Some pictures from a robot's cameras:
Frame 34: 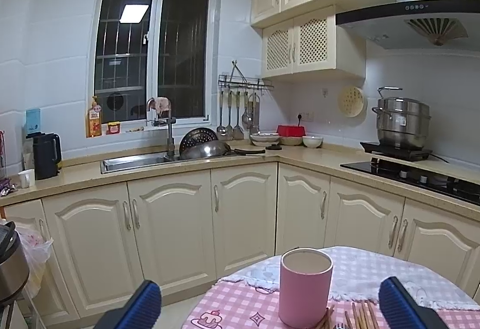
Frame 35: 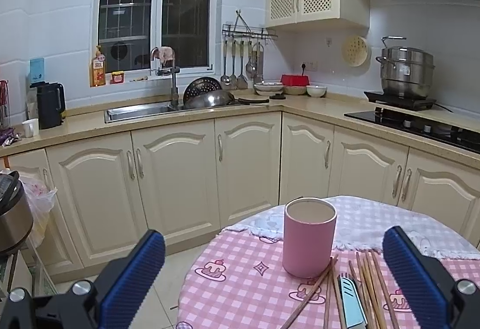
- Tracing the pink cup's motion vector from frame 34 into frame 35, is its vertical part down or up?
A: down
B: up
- B
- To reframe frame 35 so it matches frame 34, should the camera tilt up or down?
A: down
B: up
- B
